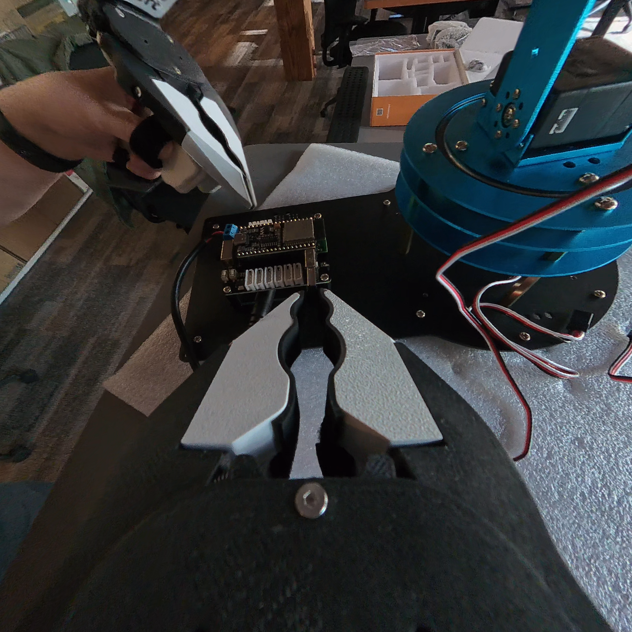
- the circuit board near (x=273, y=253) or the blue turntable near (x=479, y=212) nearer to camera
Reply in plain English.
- The blue turntable.
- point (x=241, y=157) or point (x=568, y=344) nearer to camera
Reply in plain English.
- Point (x=568, y=344).
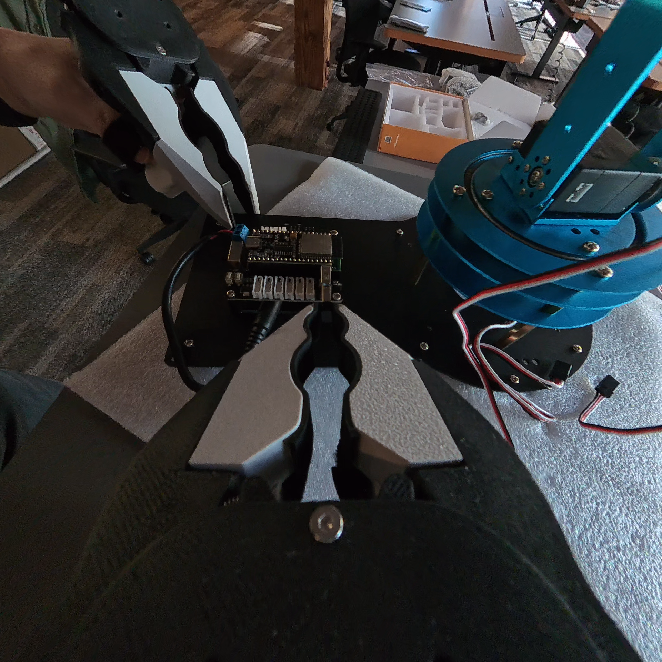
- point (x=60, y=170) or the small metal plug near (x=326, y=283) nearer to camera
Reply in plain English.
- The small metal plug near (x=326, y=283).
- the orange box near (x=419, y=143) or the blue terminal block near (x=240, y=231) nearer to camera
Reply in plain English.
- The blue terminal block.
